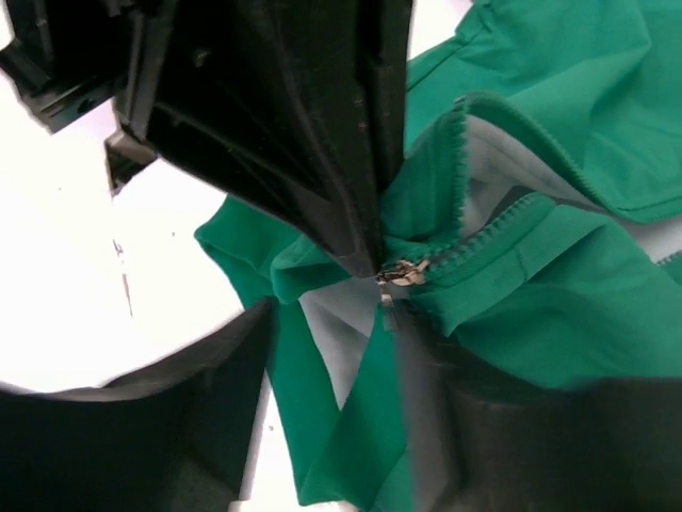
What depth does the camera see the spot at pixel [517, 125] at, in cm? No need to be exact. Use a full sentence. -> The depth of the spot at pixel [517, 125] is 15 cm.
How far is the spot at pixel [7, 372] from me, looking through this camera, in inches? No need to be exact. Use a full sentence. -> In camera coordinates, the spot at pixel [7, 372] has a depth of 15 in.
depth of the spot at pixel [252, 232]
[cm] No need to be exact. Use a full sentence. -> From the lens, the spot at pixel [252, 232] is about 26 cm away.
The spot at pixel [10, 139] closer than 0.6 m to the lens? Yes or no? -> Yes
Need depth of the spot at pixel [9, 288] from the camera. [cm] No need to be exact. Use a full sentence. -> The camera sees the spot at pixel [9, 288] at a depth of 40 cm.
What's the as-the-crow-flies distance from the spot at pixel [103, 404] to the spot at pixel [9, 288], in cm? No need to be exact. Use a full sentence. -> Measured in 3D, the distance from the spot at pixel [103, 404] to the spot at pixel [9, 288] is 46 cm.
